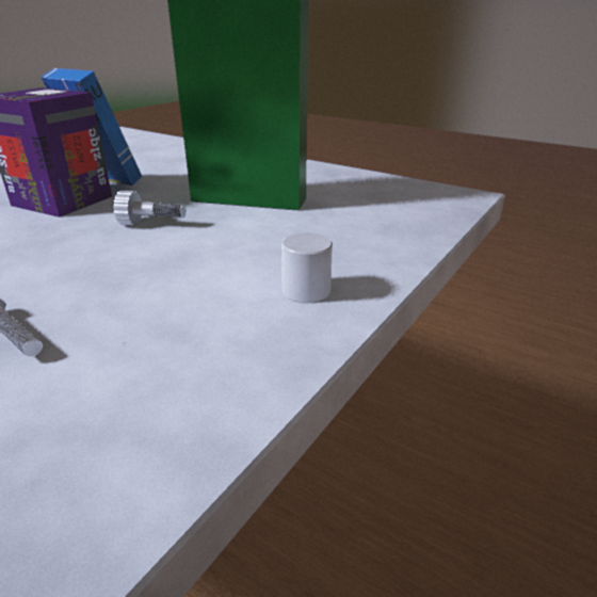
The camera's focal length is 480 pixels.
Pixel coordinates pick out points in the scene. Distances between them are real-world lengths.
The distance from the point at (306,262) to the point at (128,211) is 18.7 cm.
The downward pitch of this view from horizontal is 31°.
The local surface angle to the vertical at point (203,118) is 0°.
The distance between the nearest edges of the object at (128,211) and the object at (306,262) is 13.0 cm.
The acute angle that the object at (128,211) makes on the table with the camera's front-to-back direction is 83°.
